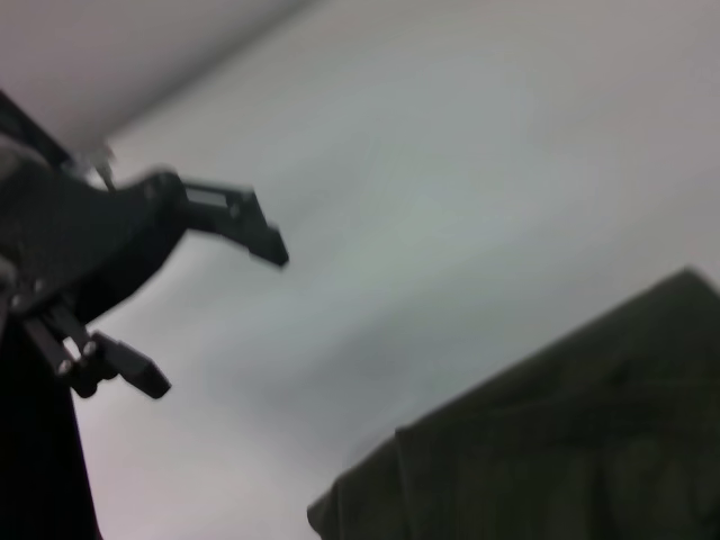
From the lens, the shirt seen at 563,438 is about 35.0 cm away.
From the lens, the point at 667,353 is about 35.4 cm away.
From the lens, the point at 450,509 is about 34.9 cm away.
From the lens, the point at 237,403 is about 44.8 cm away.
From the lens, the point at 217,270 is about 52.4 cm away.
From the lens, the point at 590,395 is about 35.7 cm away.
